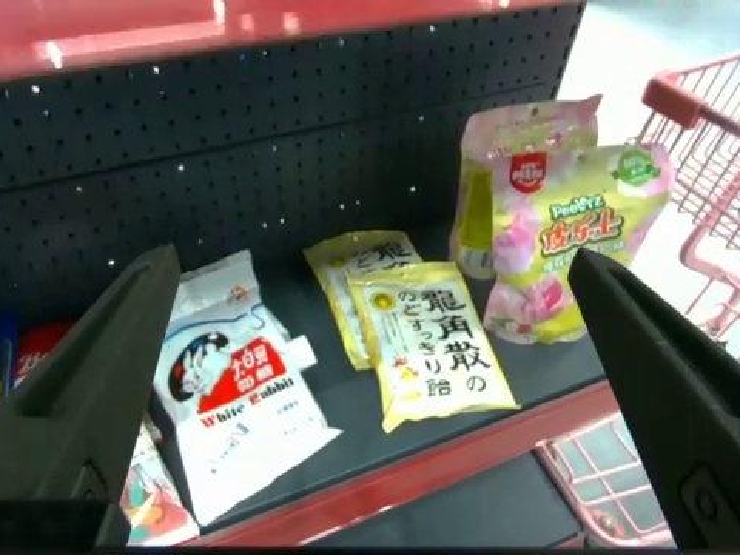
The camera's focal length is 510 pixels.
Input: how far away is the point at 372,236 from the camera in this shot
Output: 64.1 cm
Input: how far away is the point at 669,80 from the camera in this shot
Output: 53.5 cm
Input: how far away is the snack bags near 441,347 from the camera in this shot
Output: 50.9 cm
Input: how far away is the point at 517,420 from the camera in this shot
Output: 50.0 cm
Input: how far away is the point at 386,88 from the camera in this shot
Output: 53.9 cm
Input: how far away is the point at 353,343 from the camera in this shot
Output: 52.9 cm
